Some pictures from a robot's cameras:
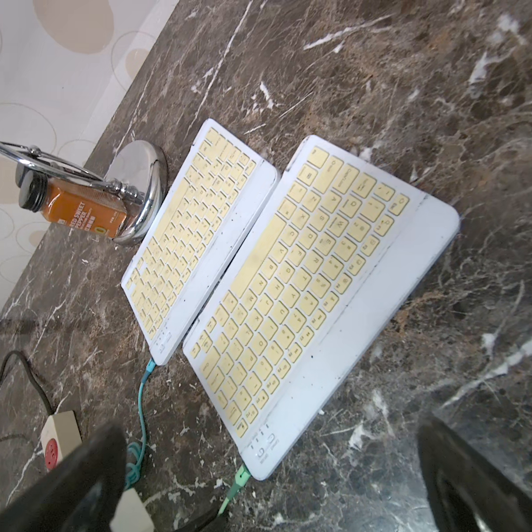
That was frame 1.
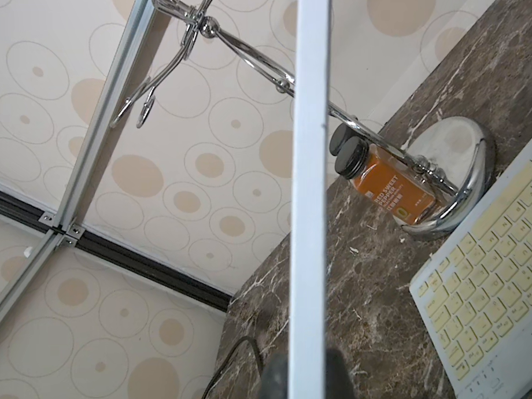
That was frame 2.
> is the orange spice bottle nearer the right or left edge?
right
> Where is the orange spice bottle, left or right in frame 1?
left
